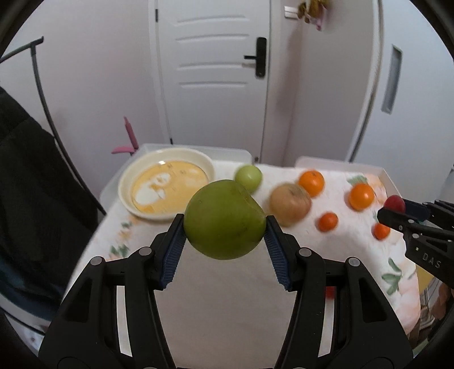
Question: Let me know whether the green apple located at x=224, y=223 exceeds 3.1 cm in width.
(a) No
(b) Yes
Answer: b

